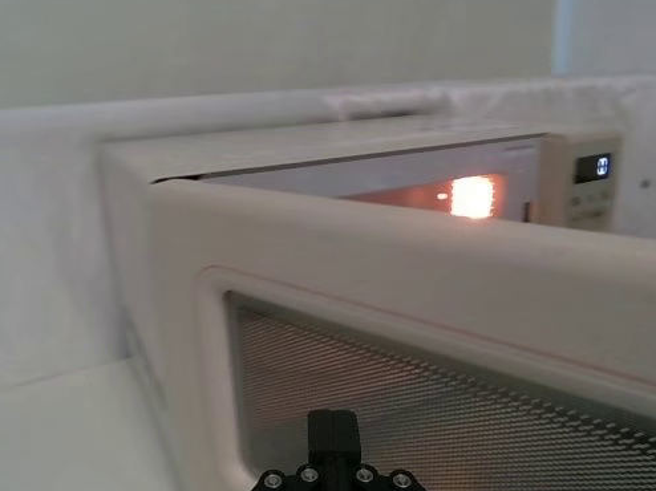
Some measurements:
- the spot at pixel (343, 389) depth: 266 millimetres
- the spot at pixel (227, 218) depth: 273 millimetres
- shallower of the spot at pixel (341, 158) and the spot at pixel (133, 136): The spot at pixel (341, 158)
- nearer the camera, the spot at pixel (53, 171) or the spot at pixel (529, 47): The spot at pixel (53, 171)
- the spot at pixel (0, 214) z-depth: 502 millimetres
